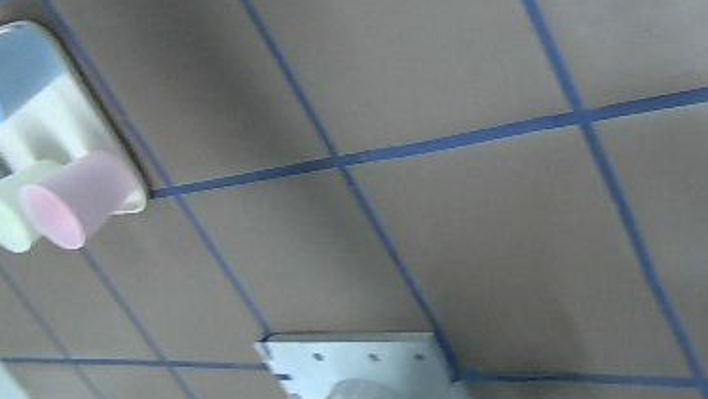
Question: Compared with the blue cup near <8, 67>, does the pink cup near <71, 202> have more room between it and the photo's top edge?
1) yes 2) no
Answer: 1) yes

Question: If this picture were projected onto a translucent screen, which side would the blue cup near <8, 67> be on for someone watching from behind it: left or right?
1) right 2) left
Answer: 1) right

